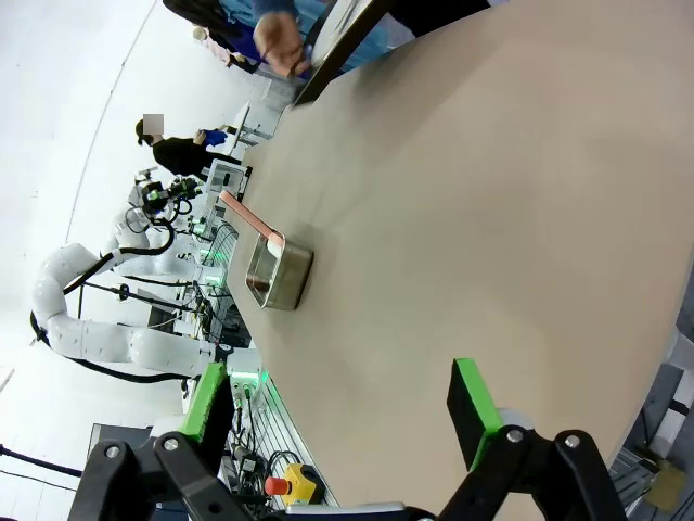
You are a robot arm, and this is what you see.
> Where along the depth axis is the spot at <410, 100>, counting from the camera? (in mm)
Roughly 492 millimetres from the viewpoint.
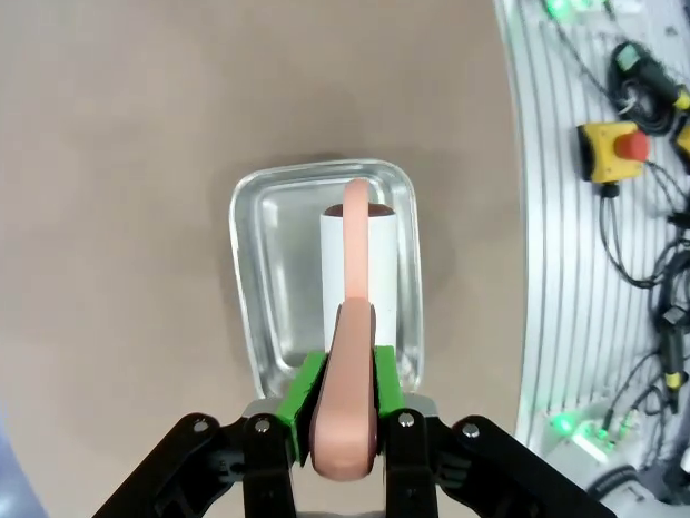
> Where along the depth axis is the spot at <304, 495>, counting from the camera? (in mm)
Roughly 370 millimetres from the viewpoint.
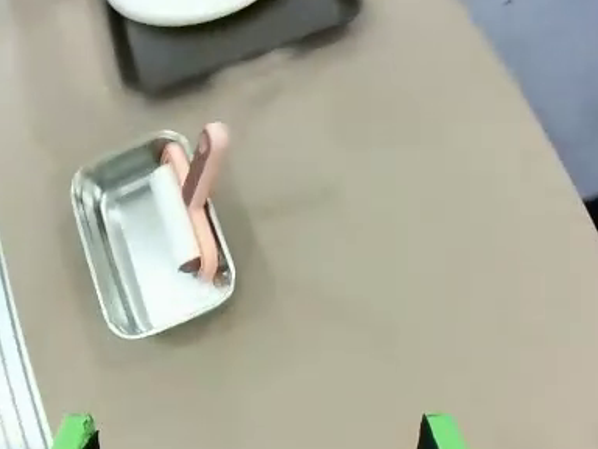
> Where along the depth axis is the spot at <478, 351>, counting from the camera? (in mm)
Roughly 502 millimetres from the viewpoint.
